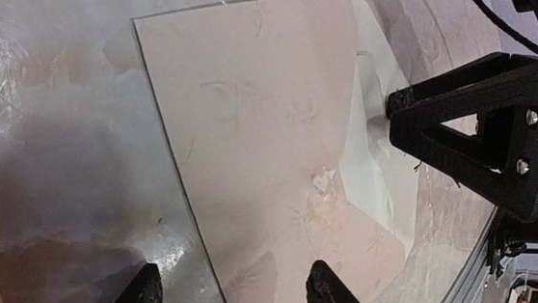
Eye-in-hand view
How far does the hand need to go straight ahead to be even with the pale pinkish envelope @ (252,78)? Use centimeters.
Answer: 5.5 centimeters
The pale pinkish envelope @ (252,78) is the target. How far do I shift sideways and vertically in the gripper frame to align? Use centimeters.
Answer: 0.7 centimeters to the right, 4.2 centimeters up
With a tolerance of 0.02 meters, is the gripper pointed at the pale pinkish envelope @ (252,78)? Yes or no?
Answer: no
